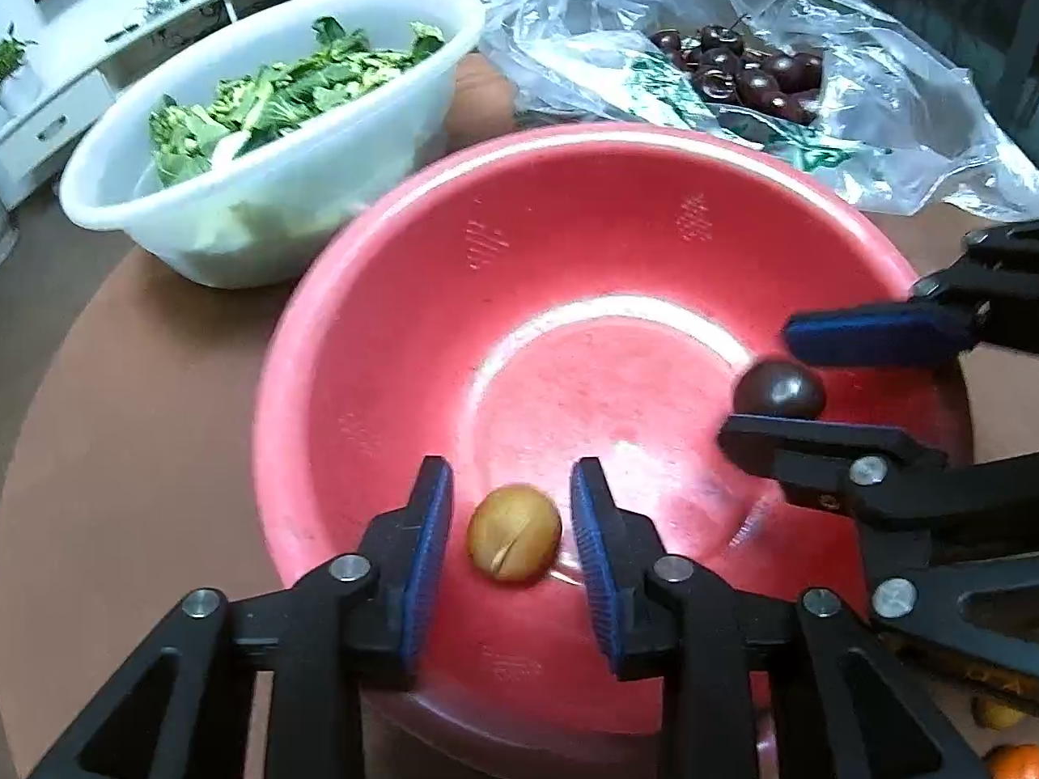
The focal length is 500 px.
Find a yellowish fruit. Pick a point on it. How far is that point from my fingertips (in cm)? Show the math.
Where the fingertips would meet: at (508, 480), depth ~ 13.1 cm
Yellowish fruit: at (514, 535), depth ~ 13.5 cm
Forward = object depth - fingertip depth = 13.5 - 13.1 = 0.4 cm
Right of the fingertips ~ 0.2 cm
Down from the fingertips ~ 1.8 cm
Straight-line distance = sqrt(forward**2 + right**2 + down**2) = sqrt(0.4**2 + 0.2**2 + 1.8**2) = 1.9 cm
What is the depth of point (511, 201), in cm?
17.7
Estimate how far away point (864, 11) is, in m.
0.198
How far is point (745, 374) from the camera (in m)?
0.150
